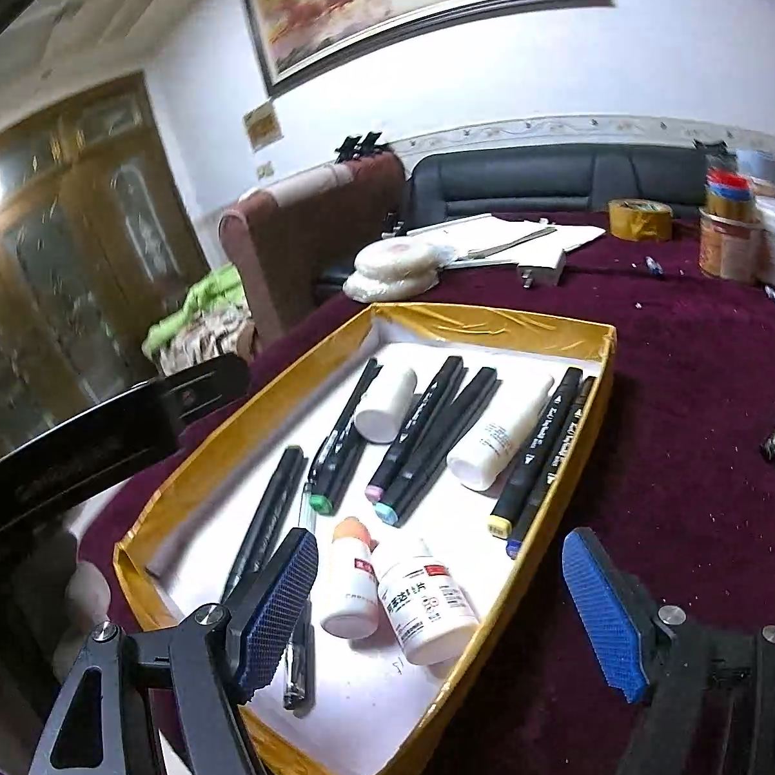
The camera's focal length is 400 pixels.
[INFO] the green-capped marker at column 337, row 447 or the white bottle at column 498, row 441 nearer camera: the white bottle
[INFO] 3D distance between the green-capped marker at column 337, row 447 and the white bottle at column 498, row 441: 11.0 cm
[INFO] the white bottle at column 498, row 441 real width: 3.1 cm
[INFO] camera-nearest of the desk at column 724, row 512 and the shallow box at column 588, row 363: the desk
